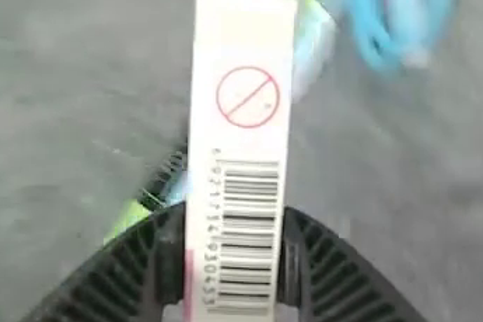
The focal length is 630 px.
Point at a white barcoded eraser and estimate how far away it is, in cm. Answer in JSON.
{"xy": [234, 168], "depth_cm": 11.6}
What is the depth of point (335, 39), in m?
0.250
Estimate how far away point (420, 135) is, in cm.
25.8
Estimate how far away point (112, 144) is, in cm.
23.3
